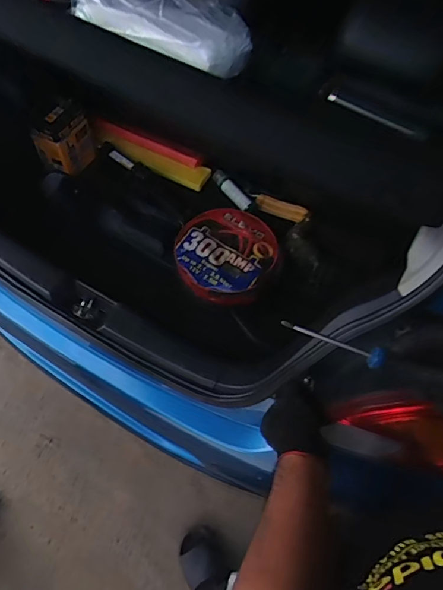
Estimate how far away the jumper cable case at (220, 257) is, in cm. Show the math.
Opposite edges: (173, 255), (280, 255)
Real span ≈ 24.7 cm
Span in pixels = 280 − 173 = 107 px
Focal length ≈ 440 px
Depth = focal length × real span / span in pixels = 440 × 24.7 / 107 = 101.6 cm
